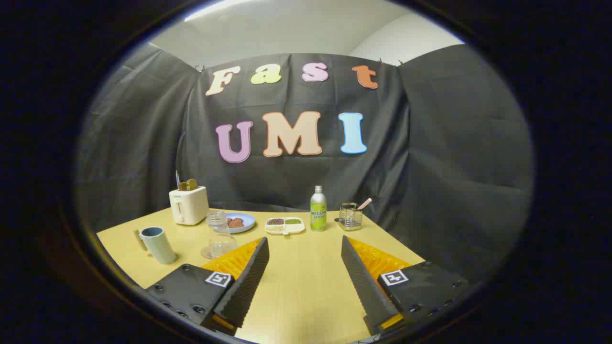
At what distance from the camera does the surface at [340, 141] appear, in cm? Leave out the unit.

91.0

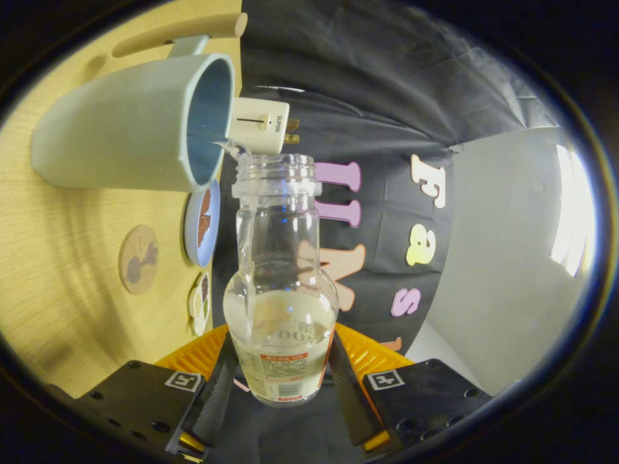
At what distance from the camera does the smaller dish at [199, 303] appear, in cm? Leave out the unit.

39.3

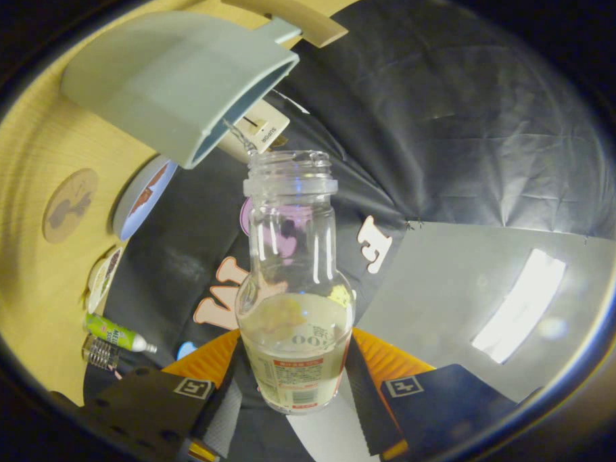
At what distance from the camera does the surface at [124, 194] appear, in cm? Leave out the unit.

26.9

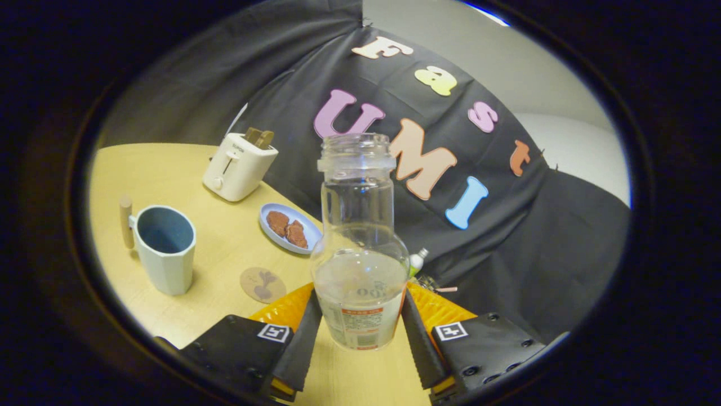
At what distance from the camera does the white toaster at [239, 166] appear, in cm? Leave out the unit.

36.2

